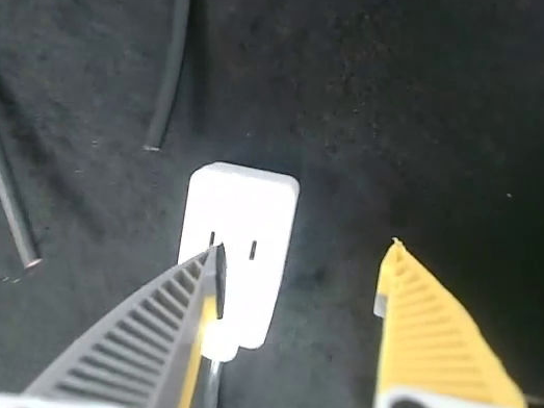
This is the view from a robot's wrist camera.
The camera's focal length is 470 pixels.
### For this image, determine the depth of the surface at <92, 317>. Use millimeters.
about 167 millimeters

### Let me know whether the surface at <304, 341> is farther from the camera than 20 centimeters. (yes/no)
no

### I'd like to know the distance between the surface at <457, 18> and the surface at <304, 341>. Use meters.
about 0.107 meters

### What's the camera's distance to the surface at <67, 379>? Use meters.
about 0.080 meters

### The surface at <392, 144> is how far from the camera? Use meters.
about 0.139 meters

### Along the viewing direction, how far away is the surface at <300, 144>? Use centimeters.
about 14.2 centimeters

